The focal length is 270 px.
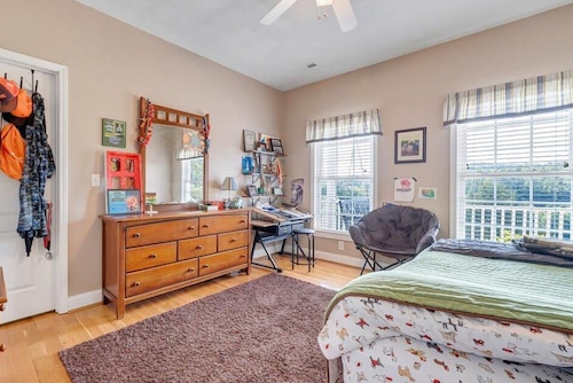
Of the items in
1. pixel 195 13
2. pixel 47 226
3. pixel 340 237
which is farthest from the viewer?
pixel 340 237

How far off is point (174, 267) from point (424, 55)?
12.2ft

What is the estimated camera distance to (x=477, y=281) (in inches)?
63.6

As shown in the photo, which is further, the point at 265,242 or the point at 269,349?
the point at 265,242

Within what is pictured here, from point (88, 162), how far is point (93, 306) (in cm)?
135

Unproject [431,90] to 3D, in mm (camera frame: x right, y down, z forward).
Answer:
(1656, -1190, 3379)

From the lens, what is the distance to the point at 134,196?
2.61 m

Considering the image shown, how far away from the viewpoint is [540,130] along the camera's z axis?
286 cm

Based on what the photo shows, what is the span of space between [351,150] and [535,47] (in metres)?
2.03

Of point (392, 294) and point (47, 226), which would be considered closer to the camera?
point (392, 294)

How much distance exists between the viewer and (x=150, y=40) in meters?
2.78

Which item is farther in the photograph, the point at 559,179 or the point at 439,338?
the point at 559,179

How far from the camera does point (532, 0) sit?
263cm

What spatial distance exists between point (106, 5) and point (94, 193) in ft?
5.71

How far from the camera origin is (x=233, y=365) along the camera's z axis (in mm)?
1681

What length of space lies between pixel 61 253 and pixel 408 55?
4321 millimetres

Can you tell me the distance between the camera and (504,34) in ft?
9.73

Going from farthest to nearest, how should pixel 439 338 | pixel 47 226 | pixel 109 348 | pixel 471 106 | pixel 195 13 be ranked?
pixel 471 106, pixel 195 13, pixel 47 226, pixel 109 348, pixel 439 338

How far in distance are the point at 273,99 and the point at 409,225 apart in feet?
9.22

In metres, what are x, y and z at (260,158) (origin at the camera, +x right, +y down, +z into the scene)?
(-0.45, -0.52, 4.27)

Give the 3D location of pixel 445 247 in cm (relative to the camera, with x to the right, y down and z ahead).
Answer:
(127, 45, 238)

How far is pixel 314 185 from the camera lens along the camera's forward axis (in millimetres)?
4418

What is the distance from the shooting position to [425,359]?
87cm
